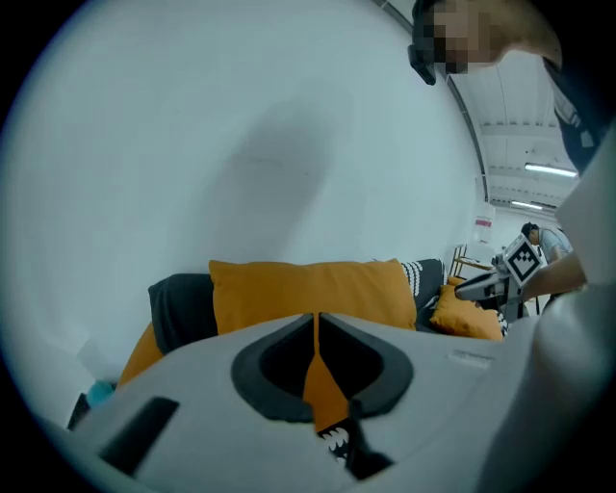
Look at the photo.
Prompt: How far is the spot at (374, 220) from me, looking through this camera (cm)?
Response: around 51.8 cm

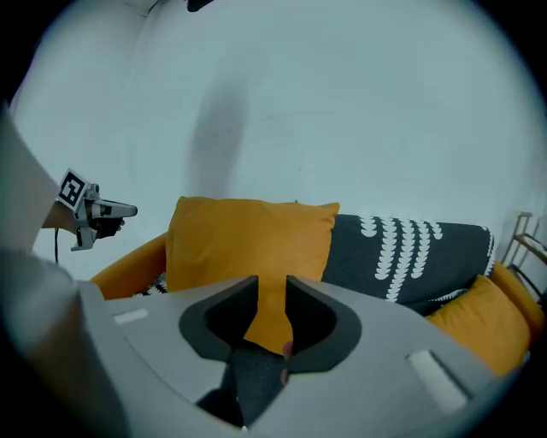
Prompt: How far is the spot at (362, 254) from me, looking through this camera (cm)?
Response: around 31.2 cm

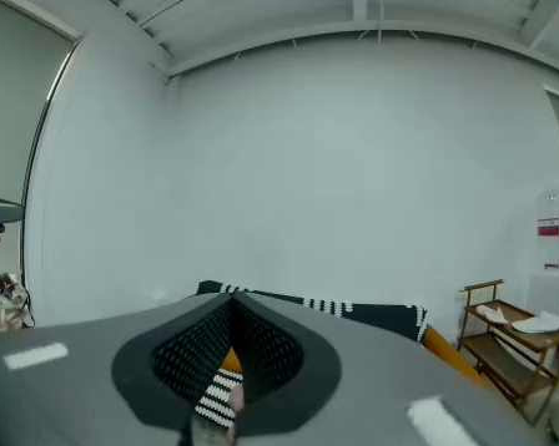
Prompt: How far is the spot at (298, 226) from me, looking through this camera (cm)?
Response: around 128.9 cm

